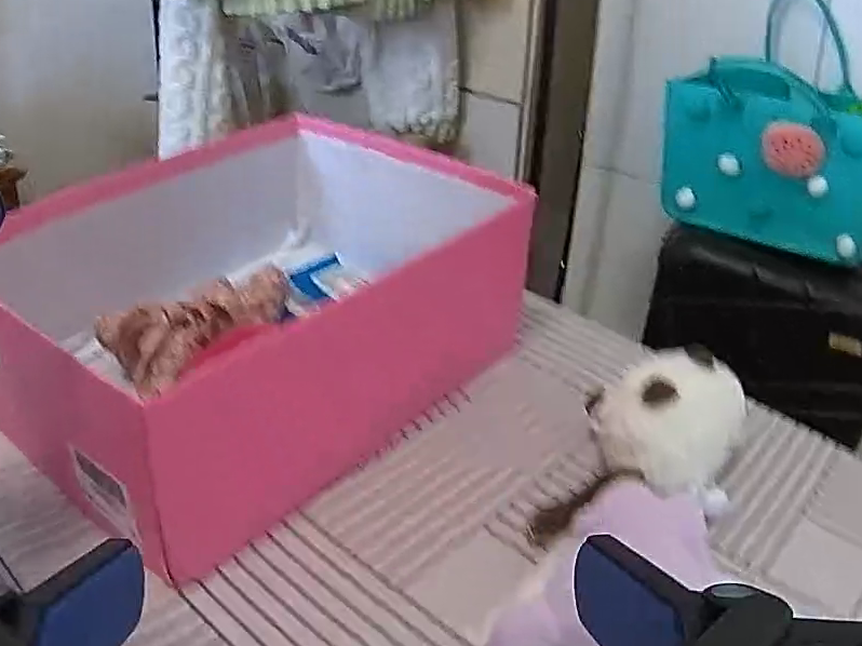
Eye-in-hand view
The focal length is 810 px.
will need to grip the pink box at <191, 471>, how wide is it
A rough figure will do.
The estimated width of the pink box at <191, 471> is 31 centimeters.
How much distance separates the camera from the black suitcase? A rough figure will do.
Measured from the camera, the black suitcase is 88 centimeters away.
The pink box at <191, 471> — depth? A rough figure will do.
The distance between the camera and the pink box at <191, 471> comes out to 31 centimeters.
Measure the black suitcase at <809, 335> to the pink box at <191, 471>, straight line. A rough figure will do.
The segment joining the black suitcase at <809, 335> and the pink box at <191, 471> has a length of 84 centimeters.
